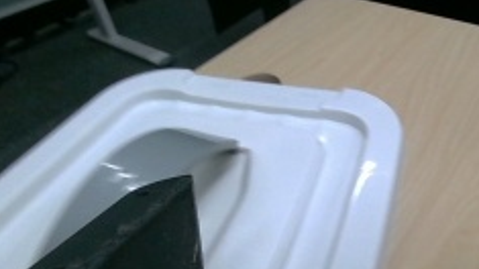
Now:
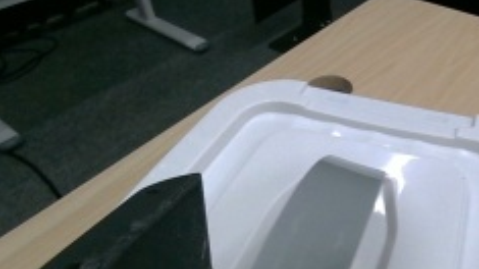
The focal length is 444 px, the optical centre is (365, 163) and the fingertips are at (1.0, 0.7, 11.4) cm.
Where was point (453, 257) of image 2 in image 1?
[296, 213]
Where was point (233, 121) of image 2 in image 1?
[115, 108]
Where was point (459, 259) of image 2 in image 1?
[302, 214]
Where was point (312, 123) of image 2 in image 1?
[193, 107]
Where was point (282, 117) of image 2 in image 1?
[166, 103]
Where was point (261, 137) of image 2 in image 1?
[144, 122]
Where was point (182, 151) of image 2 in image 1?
[61, 139]
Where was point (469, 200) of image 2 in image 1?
[323, 163]
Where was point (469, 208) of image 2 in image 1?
[322, 170]
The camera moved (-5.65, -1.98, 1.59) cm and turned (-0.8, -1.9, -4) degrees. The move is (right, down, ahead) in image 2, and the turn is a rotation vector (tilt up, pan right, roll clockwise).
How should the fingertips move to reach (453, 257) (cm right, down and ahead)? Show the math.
In image 1: (296, 213)
Lens distortion: small
Corrected for the turn = (296, 213) rotated by (0.8, 1.9, 4) degrees = (308, 202)
Parallax in x = 308 − 453 = -145 px
Pixels from centre = 308 − 365 = -57 px
Depth = (focal length × move right − pixels from centre × move ahead) / parallax = (444 × (-5.65) − (-57) × 1.59) / (-145) = (-2508.6 − (-90.63)) / (-145) = -2417.97 / (-145) = 16.7 cm
Right of the camera = (x − centre x) × depth / focal length = (453 − 365) × 16.7 / 444 = 3.3 cm
Down from the camera = (y − centre y) × depth / focal length = (257 − 163) × 16.7 / 444 = 3.5 cm
From the fingertips = (right, down, depth) − fingertips = (3.3, 3.5, 16.7) − (1.0, 0.7, 11.4) = (2.3, 2.8, 5.3) cm
Would closing now pinch that exact spot? no
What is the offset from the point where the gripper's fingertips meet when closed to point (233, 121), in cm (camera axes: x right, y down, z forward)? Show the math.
In image 1: (115, 108)
Lens distortion: small
Corrected for the turn = (115, 108) rotated by (0.8, 1.9, 4) degrees = (138, 86)
Parallax in x = 138 − 233 = -95 px
Pixels from centre = 138 − 365 = -227 px
Depth = (focal length × move right − pixels from centre × move ahead) / parallax = (444 × (-5.65) − (-227) × 1.59) / (-95) = (-2508.6 − (-360.93)) / (-95) = -2147.67 / (-95) = 22.6 cm
Right of the camera = (x − centre x) × depth / focal length = (233 − 365) × 22.6 / 444 = -6.7 cm
Down from the camera = (y − centre y) × depth / focal length = (121 − 163) × 22.6 / 444 = -2.1 cm
From the fingertips = (right, down, depth) − fingertips = (-6.7, -2.1, 22.6) − (1.0, 0.7, 11.4) = (-7.7, -2.8, 11.2) cm
Would closing now pinch that exact spot? no
